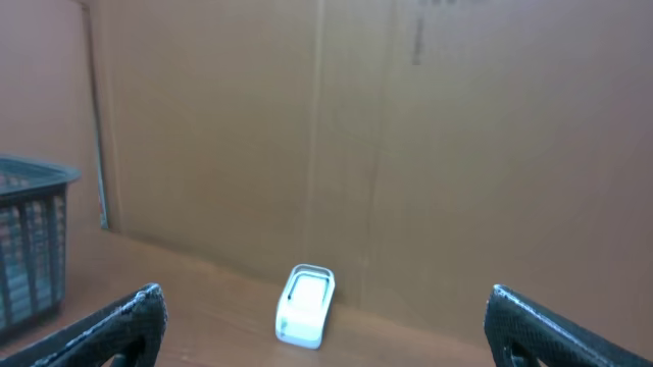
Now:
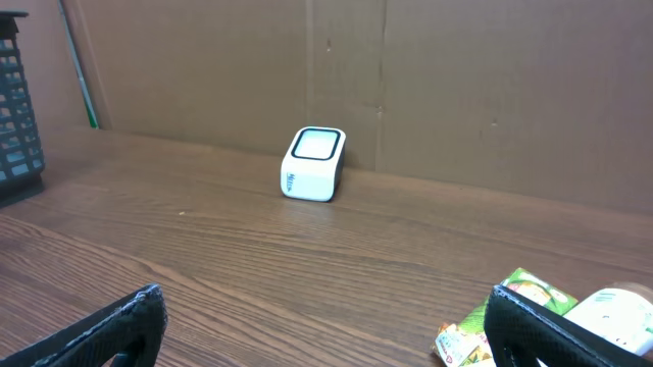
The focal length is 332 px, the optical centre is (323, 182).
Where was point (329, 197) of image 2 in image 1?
[317, 345]
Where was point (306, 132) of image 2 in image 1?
[301, 276]
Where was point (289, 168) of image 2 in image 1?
[283, 314]
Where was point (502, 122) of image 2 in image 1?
[468, 285]
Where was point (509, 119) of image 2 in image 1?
[474, 284]
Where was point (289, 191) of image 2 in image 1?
[282, 336]
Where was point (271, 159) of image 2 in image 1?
[268, 287]
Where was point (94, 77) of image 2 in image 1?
[114, 186]
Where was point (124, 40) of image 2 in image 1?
[148, 163]
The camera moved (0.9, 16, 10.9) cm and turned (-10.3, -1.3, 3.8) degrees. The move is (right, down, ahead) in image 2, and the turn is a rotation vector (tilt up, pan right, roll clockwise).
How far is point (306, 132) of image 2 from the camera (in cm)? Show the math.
Match in image 1: (301, 276)
Lens distortion: small
With the camera's turn undone = (301, 276) rotated by (10.3, 1.3, -3.8) degrees = (313, 215)
Parallax in y = 215 - 132 = 83 px
Pixels from centre = 215 - 182 = 33 px
Depth = (focal length * move down - pixels from centre * move ahead) / parallax = (332 * 16 - 33 * 10.9) / 83 = (5312 - 359.7) / 83 = 4952.3 / 83 = 59.7 cm
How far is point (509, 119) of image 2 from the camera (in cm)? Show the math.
Match in image 1: (474, 284)
Lens distortion: small
With the camera's turn undone = (474, 284) rotated by (10.3, 1.3, -3.8) degrees = (482, 212)
Parallax in y = 212 - 119 = 93 px
Pixels from centre = 212 - 182 = 30 px
Depth = (focal length * move down - pixels from centre * move ahead) / parallax = (332 * 16 - 30 * 10.9) / 93 = (5312 - 327) / 93 = 4985 / 93 = 53.6 cm
